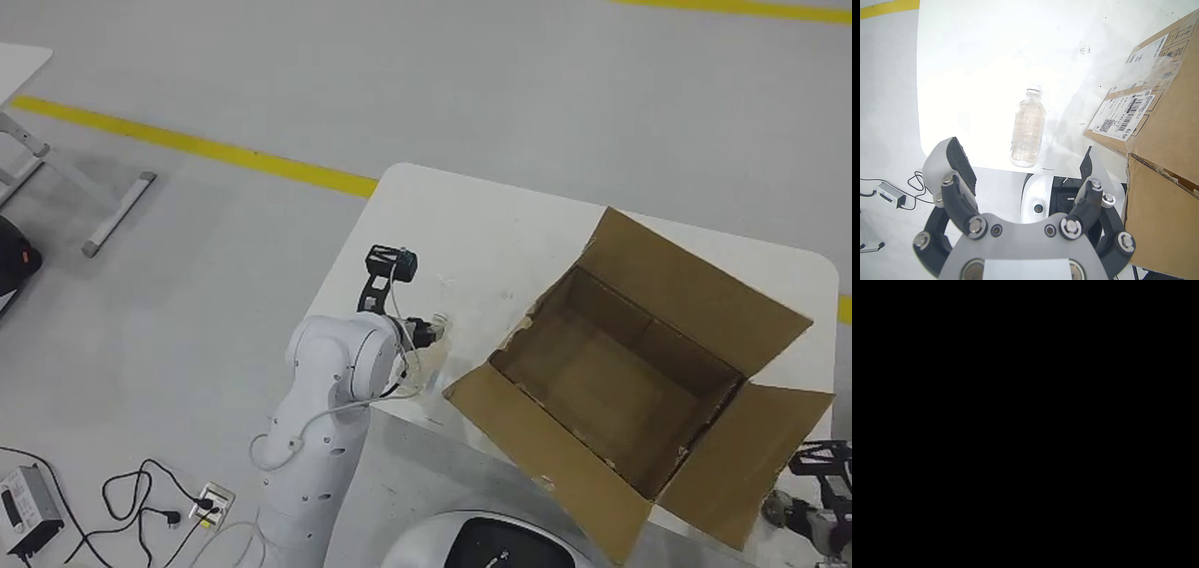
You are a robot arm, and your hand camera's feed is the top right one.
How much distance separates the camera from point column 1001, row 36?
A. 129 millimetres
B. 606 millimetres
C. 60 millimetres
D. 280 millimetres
D.
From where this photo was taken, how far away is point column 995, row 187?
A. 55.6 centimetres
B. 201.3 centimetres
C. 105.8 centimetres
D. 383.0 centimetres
C.
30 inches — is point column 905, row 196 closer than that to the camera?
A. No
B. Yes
A.
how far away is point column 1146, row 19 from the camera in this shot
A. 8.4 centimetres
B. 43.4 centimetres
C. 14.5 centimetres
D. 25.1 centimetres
D.
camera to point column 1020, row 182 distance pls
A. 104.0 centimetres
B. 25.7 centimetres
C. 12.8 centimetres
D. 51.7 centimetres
A.
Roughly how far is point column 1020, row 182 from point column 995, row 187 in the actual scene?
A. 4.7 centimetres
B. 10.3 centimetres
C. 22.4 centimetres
C.
